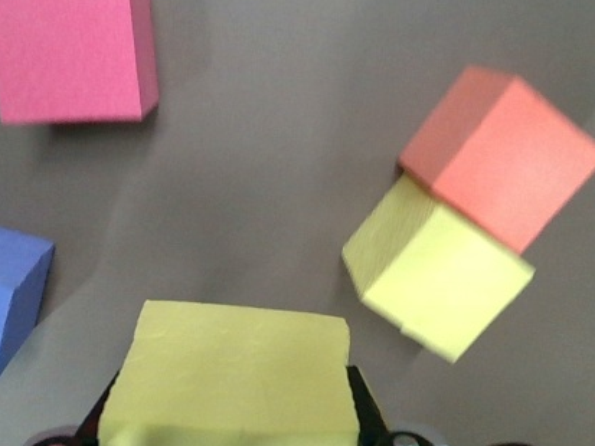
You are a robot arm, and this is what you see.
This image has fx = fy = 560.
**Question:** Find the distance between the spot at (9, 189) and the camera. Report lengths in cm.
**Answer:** Approximately 30.0 cm

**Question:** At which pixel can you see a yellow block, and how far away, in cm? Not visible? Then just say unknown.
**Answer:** (228, 420), 11.5 cm

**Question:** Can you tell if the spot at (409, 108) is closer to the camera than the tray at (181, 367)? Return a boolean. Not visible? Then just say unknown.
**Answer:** unknown

